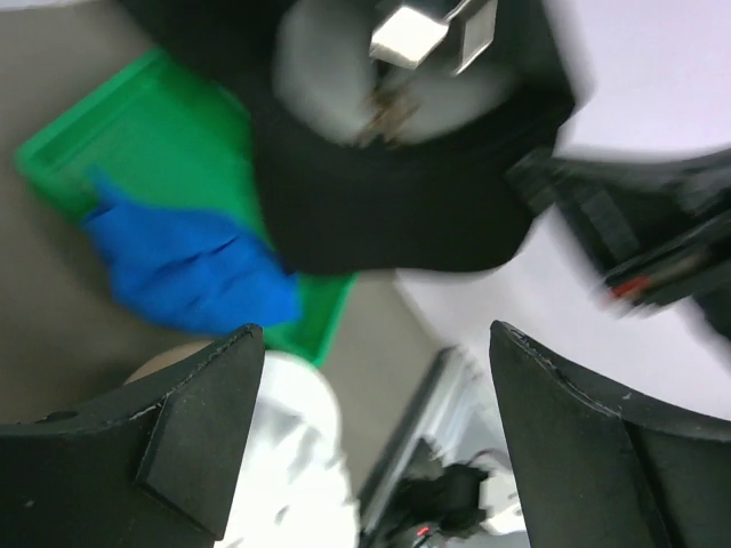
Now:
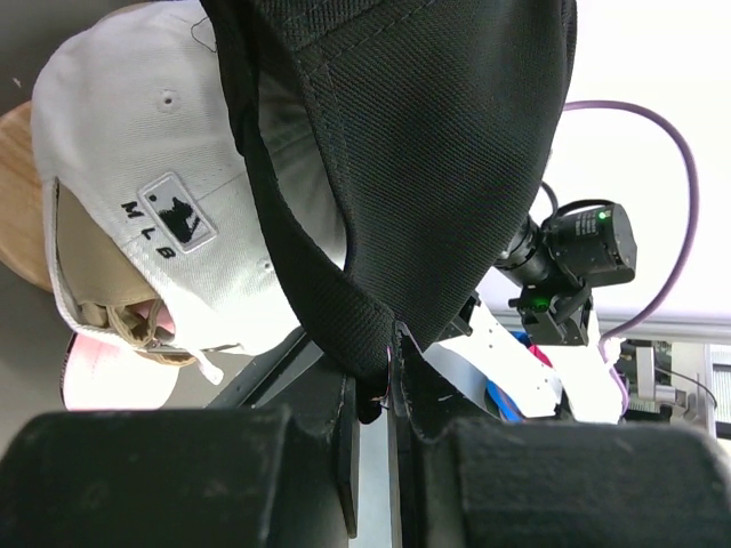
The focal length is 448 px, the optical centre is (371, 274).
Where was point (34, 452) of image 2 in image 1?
on the gripper
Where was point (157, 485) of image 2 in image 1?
on the gripper
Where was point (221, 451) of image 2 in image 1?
on the gripper
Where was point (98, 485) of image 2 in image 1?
on the gripper
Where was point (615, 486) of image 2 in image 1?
on the gripper
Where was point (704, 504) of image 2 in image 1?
on the gripper
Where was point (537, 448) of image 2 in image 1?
on the gripper
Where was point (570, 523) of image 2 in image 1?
on the gripper
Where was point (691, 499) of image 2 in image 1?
on the gripper
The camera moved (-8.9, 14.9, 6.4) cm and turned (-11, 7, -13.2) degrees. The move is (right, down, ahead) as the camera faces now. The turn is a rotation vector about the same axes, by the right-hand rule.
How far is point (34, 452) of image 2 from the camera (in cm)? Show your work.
Match in image 1: it moves with the camera, so can't triangulate
Depth ~ 3.3 cm
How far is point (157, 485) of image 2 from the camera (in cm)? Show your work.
Match in image 1: it moves with the camera, so can't triangulate
Depth ~ 3.1 cm
